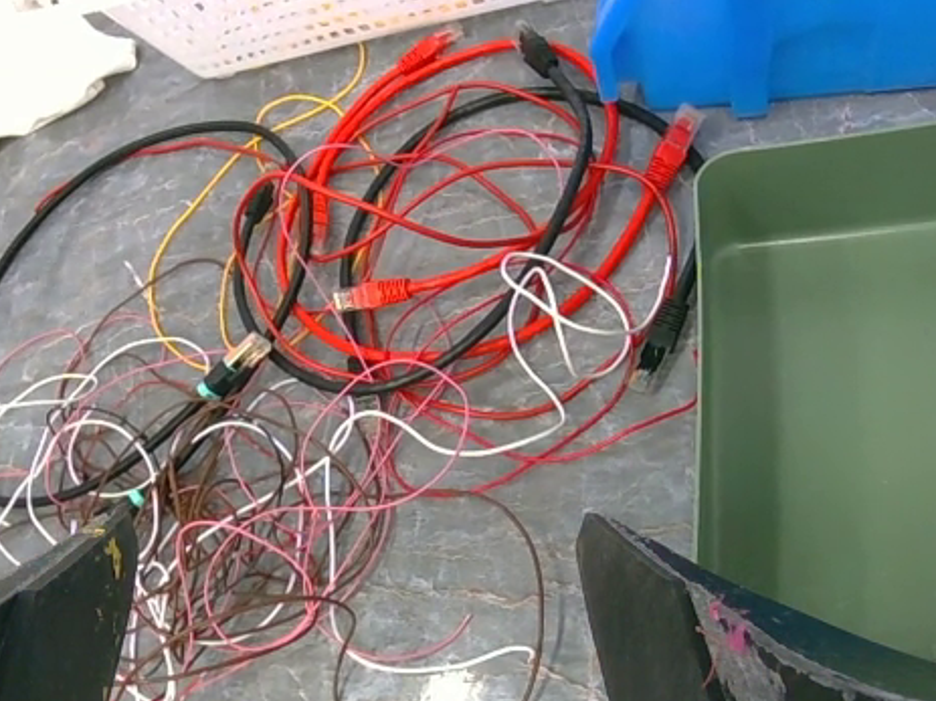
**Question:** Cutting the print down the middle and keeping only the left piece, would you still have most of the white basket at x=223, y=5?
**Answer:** yes

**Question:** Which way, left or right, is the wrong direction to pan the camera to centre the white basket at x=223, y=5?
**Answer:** right

